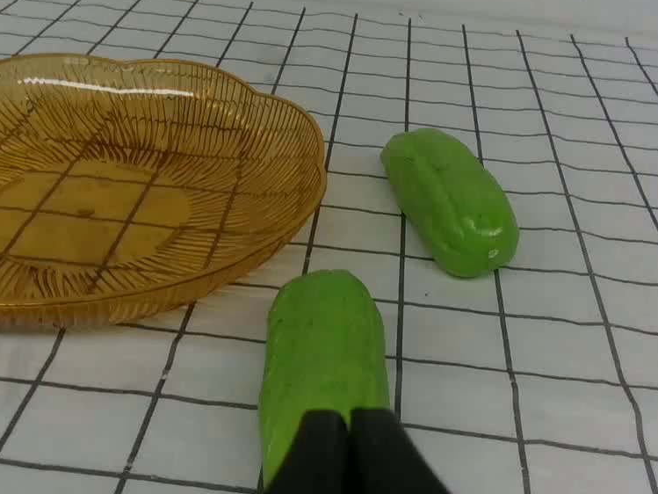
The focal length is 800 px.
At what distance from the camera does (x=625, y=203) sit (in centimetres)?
47.8

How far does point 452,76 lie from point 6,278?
0.391 metres

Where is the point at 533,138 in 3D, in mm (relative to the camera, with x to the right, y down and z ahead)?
(140, -74, 547)

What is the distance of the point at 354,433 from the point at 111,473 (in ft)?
0.671

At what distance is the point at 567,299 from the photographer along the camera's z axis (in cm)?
39.3

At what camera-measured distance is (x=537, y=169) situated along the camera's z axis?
508 mm

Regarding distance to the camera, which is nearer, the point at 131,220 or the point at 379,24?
the point at 131,220

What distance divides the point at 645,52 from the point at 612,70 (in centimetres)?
6.7

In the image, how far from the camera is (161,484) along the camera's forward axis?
0.922ft

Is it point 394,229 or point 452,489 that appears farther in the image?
point 394,229

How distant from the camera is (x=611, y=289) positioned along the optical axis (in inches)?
15.81

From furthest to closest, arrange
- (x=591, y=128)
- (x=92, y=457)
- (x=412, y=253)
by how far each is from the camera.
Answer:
(x=591, y=128)
(x=412, y=253)
(x=92, y=457)

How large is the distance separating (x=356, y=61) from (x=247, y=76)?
0.097m

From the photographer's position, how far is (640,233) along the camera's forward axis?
0.451 m

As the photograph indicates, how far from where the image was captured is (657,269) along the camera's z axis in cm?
42.0

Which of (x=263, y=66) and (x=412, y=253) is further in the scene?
(x=263, y=66)

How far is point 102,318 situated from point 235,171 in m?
0.164

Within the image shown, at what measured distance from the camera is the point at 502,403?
1.075 feet

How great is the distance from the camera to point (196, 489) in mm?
281

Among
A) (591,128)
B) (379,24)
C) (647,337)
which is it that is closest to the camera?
(647,337)

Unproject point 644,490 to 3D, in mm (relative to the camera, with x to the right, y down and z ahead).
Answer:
(117, 90, 295)

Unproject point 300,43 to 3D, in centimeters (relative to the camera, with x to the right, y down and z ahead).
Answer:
(-2.4, -17.1, 67.4)

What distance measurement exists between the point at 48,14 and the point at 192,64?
248mm
